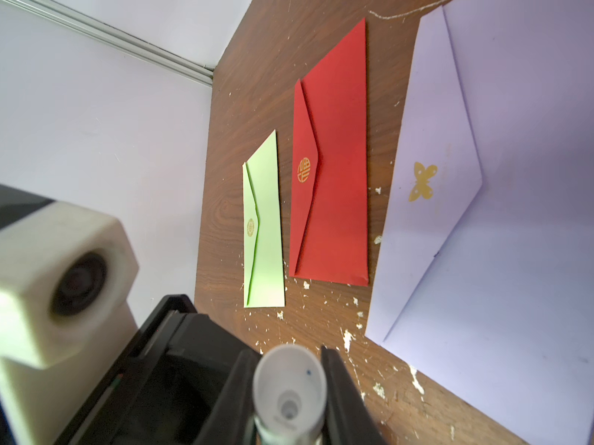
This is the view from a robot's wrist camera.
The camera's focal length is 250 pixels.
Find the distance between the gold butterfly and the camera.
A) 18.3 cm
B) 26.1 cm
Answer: A)
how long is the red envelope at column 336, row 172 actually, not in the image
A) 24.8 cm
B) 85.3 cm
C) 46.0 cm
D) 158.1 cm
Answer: A)
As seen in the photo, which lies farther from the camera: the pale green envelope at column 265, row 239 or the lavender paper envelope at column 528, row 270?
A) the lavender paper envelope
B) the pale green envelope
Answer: B)
